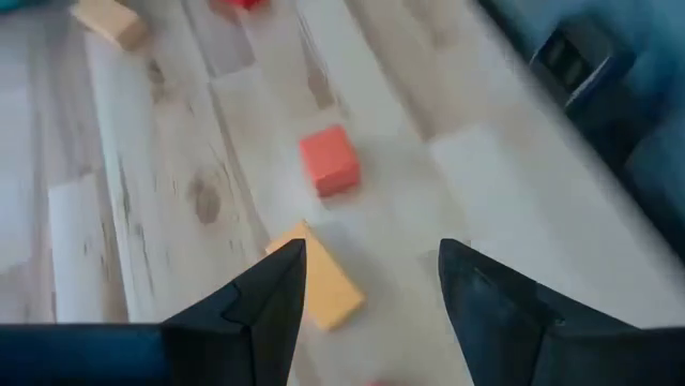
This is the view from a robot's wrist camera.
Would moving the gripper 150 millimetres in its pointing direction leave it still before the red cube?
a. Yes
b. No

b.

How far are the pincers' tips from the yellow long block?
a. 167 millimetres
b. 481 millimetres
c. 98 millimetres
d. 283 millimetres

c.

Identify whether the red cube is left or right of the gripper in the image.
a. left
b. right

a.

